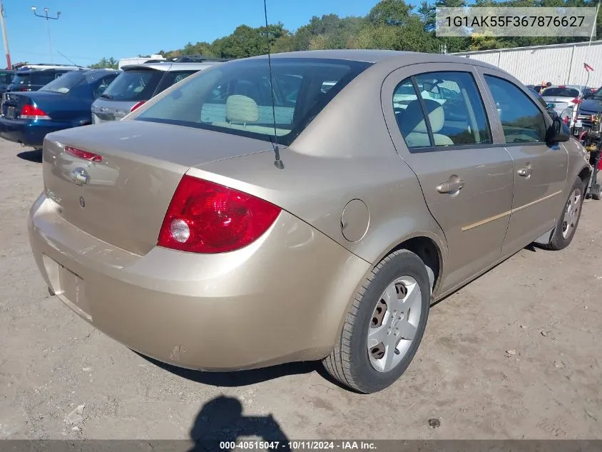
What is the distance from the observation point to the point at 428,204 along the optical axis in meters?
2.46

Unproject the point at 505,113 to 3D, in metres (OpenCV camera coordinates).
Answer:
(1.42, -0.78, 3.35)

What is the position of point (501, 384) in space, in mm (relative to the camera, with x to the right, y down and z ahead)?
(1086, 860, 2618)

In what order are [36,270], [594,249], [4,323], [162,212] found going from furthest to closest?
[594,249] → [36,270] → [4,323] → [162,212]

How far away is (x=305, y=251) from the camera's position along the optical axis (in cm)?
191

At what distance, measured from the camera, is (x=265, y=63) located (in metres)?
2.96

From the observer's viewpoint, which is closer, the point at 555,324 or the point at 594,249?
the point at 555,324

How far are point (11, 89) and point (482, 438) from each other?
12.9 metres

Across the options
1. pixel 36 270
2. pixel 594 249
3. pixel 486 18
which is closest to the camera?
pixel 36 270

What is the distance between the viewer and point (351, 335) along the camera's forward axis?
2.19 metres

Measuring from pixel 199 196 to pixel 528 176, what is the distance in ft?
8.20

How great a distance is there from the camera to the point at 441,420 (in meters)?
2.34

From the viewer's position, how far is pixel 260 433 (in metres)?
2.25

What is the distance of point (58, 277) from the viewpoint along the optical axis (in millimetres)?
2339

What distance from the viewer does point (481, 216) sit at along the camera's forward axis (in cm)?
290

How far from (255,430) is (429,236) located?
4.21ft

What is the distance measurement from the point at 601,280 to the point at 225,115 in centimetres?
339

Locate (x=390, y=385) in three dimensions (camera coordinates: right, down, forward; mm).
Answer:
(483, 862, 2601)

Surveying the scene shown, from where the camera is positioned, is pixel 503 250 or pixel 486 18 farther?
pixel 486 18

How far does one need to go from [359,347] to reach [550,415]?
1.04 metres

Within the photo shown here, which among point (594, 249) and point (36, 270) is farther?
point (594, 249)

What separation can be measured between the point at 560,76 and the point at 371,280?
129 ft

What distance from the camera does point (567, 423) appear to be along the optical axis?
7.69 feet
